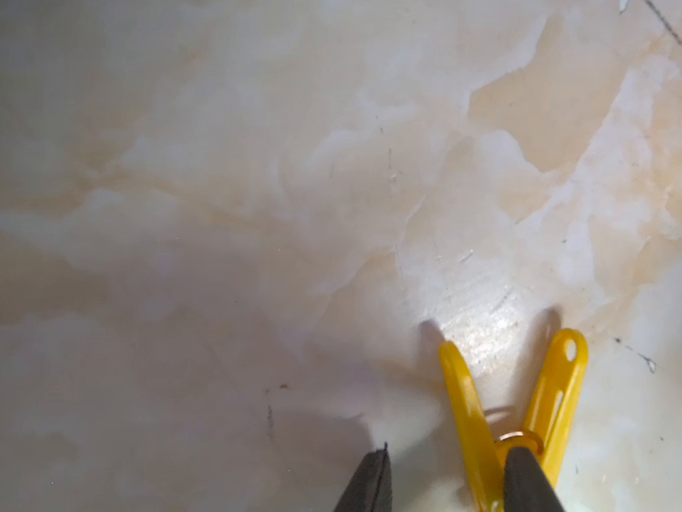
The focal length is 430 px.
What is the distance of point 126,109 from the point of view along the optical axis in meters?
0.09

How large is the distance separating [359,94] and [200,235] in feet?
0.13

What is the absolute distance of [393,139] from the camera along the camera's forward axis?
0.09 meters

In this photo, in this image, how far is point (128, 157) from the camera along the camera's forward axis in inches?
3.45

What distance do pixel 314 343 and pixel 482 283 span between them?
0.130 feet

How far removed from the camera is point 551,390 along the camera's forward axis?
0.329ft

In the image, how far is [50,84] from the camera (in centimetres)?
8.5

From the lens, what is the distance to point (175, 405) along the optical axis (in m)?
0.10

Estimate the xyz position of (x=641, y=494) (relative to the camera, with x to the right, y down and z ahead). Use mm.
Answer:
(86, 65, 111)

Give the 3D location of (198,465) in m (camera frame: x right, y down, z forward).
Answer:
(-0.027, 0.039, 0.098)

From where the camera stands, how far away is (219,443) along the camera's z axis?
9.7 centimetres

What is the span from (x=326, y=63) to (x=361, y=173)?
2.1cm

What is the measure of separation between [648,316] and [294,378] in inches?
3.63

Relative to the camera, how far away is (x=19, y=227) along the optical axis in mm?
88

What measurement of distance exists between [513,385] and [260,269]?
0.213ft

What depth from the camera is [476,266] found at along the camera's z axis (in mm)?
97

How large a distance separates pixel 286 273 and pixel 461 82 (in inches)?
2.08

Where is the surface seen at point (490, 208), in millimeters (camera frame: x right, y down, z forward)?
(35, -10, 95)
